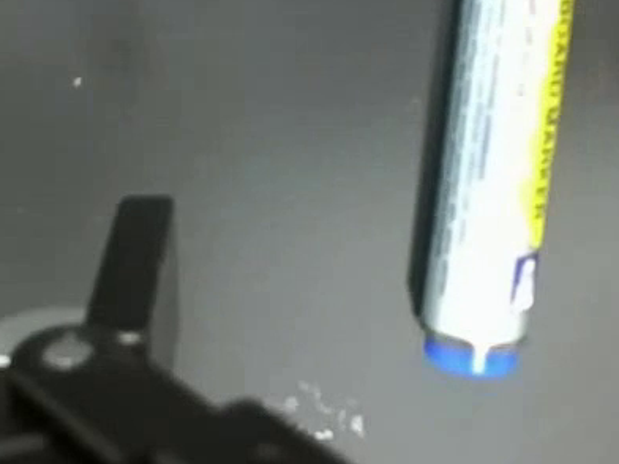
Estimate the camera's range to the spot at (40, 90). Measure in inches. Number only. -> 8.0
5.2 inches — is the spot at (218, 133) closer than that to the camera? Return a boolean. -> False
How far back from the lens is the spot at (204, 104) (inches)? Number only. -> 8.1
How much is the distance from the spot at (363, 33) to the spot at (218, 133) (inches)? Number only. -> 1.2
